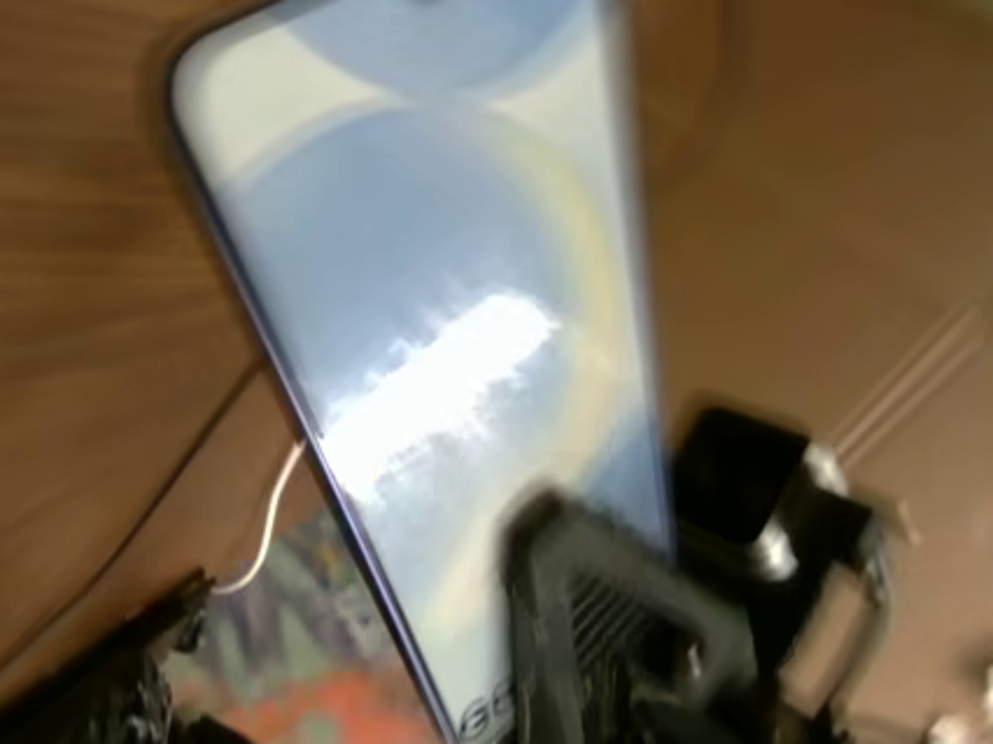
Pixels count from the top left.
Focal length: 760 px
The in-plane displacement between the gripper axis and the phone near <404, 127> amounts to 0 cm right and 6 cm up.
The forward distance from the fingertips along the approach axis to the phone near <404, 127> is 4 cm.
